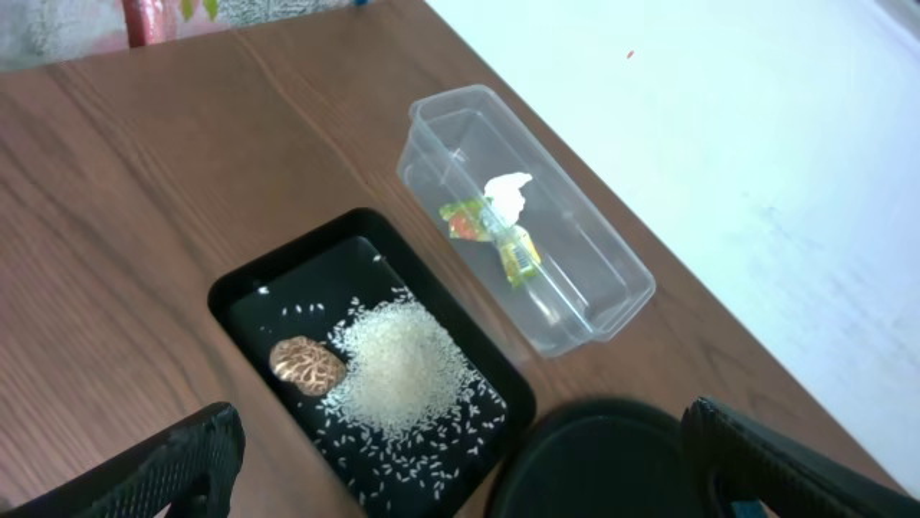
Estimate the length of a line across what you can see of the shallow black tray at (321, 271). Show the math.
Actual size ≈ 28.3 cm
Opposite edges: (280, 247), (478, 485)
Size in pixels = √((478 − 280)² + (485 − 247)²) = 310 px
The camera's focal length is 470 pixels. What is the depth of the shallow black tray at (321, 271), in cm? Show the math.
Distance from the camera = focal length × actual size / size in pixels = 470 × 28.3 / 310 = 42.9 cm
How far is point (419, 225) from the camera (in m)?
0.550
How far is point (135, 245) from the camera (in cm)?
41.0
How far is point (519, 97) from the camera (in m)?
0.761
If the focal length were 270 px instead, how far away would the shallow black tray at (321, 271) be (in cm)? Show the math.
Distance from the camera = focal length × actual size / size in pixels = 270 × 28.3 / 310 = 24.6 cm
